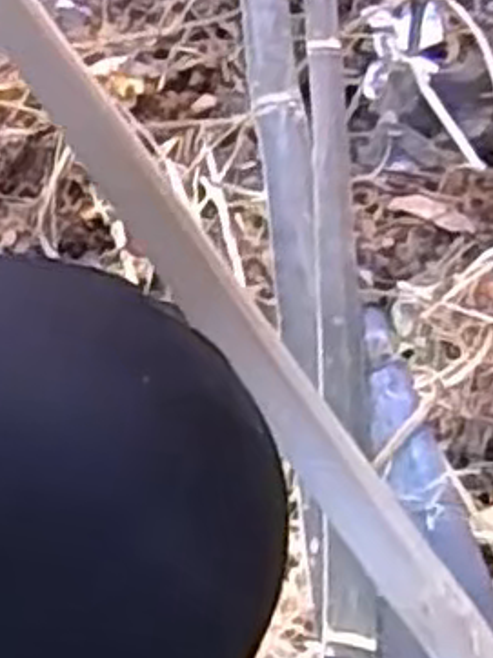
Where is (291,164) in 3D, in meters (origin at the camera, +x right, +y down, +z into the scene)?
(0.031, -0.115, 0.836)

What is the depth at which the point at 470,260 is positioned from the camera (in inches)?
29.24

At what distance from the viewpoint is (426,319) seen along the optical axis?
0.730 m

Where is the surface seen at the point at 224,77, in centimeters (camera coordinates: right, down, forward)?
(-1.7, -19.9, 94.4)

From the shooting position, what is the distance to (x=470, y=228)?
767 mm

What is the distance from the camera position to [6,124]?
92.5 centimetres

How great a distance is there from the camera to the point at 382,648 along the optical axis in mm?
609

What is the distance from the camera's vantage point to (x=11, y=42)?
1.633ft

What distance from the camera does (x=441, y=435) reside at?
2.277ft

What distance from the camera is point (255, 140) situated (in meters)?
0.888

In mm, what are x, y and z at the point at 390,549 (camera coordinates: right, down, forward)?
(57, 89, 500)

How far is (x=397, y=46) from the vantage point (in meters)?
0.958
